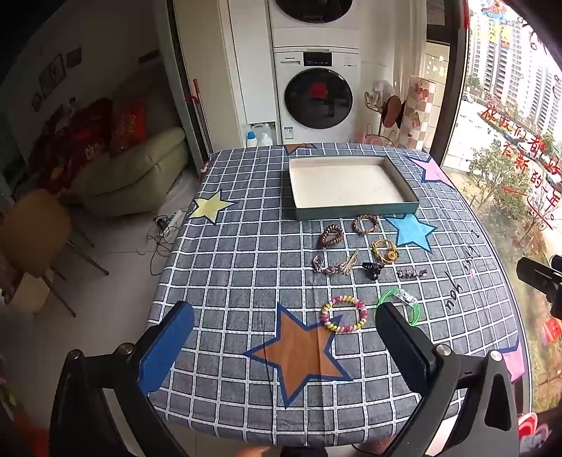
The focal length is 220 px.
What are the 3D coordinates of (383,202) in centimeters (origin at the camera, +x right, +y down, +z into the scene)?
(23.3, -8.8, 46.5)

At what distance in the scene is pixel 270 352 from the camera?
0.29 meters

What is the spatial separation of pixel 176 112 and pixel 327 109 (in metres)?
1.08

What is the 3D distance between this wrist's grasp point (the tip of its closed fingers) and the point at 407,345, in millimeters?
79

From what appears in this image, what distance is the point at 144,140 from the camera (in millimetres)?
1107

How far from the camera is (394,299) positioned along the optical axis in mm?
324

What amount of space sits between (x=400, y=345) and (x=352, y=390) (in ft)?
0.79

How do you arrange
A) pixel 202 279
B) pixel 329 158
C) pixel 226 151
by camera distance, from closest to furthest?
pixel 202 279 → pixel 329 158 → pixel 226 151

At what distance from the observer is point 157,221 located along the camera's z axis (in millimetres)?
1241

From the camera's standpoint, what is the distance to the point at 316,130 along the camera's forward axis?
4.974ft

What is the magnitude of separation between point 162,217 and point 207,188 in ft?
3.19

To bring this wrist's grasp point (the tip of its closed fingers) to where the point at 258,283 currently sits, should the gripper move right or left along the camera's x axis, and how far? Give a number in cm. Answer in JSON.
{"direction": "left", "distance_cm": 4.3}

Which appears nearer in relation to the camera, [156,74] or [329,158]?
[329,158]

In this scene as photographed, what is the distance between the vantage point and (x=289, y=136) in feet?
5.21

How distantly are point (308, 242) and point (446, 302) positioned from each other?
29.6 centimetres

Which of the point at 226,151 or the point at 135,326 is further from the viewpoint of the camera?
the point at 135,326

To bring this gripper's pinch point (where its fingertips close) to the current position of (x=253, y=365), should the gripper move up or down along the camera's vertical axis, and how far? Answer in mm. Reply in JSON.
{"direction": "down", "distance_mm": 150}

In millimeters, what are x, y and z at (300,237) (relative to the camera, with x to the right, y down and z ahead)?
(33, -5, 423)

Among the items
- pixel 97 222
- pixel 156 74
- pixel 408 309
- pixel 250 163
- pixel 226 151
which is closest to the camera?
pixel 408 309

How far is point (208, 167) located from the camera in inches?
24.77

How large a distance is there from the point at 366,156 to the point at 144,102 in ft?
5.33

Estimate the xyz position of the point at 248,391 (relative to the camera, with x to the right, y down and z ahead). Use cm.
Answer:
(-5.1, 21.7, 25.4)

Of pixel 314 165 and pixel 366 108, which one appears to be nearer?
pixel 314 165

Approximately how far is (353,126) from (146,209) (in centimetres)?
160.8

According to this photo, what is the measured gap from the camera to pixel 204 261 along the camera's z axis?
1.328 feet

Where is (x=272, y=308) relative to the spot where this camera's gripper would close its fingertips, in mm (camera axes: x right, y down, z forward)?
(-18, 74, 206)

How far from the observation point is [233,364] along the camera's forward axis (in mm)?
281
